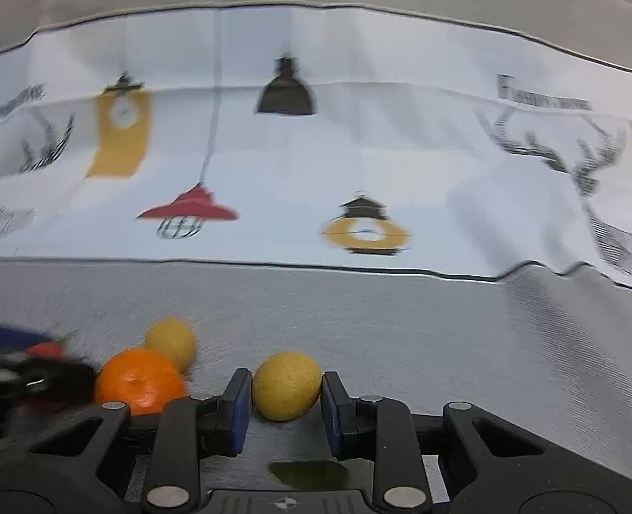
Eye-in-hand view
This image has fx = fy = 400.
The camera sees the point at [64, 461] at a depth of 2.2 inches.
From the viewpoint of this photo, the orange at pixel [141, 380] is 5.6 inches away.
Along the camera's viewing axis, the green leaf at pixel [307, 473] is 5.5 inches out.
